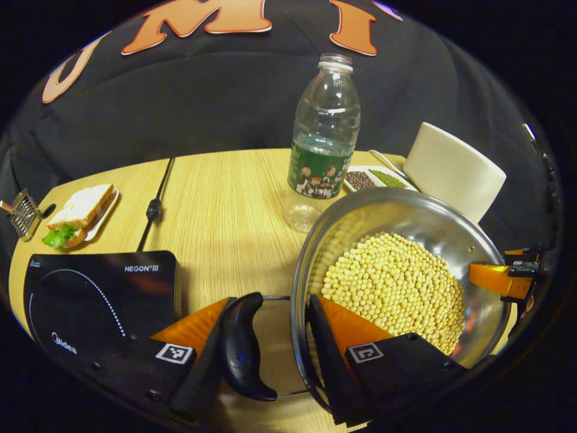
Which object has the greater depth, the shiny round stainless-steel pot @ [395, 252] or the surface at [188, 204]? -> the surface at [188, 204]
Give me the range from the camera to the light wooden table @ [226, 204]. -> 27.8 cm
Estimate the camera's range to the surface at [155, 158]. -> 38.7 cm
